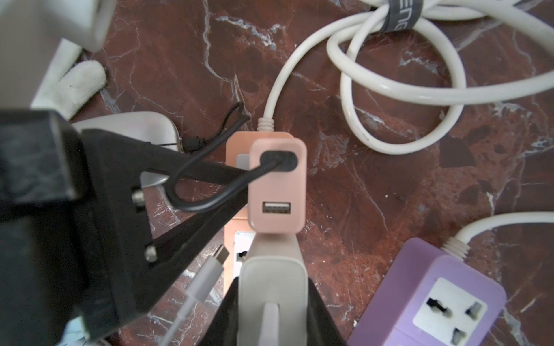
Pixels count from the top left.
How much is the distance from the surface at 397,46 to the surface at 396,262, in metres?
approx. 0.157 metres
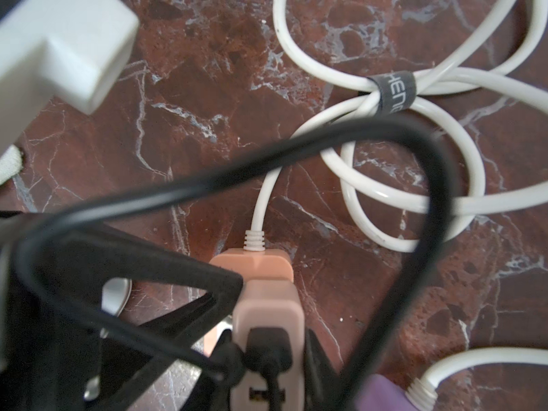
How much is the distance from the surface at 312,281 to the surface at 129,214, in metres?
approx. 0.121 metres
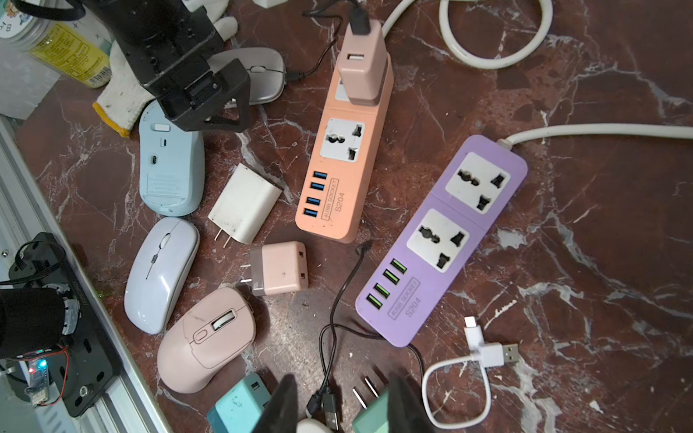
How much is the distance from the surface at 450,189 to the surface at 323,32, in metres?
approx. 0.209 metres
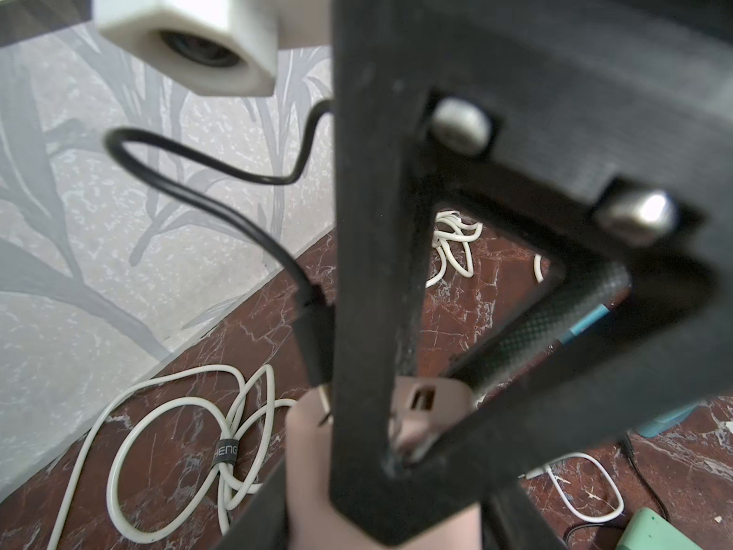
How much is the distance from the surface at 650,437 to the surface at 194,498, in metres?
approx. 0.444 metres
